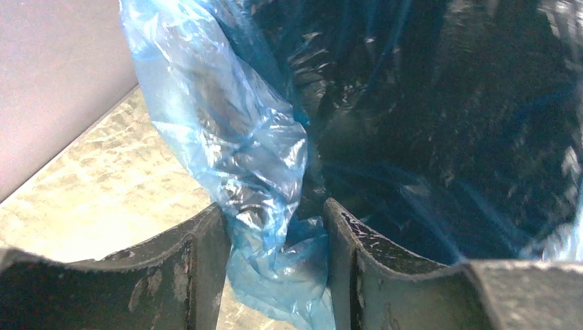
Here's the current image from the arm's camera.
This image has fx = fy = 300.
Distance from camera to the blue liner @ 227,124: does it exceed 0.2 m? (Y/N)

N

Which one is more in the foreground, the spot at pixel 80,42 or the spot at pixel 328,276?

the spot at pixel 328,276

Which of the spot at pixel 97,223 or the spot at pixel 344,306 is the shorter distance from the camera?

the spot at pixel 344,306

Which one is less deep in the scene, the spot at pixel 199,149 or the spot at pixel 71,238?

the spot at pixel 199,149

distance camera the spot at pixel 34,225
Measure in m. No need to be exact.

~0.34 m

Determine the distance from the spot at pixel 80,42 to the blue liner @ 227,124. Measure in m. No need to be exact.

~0.28 m

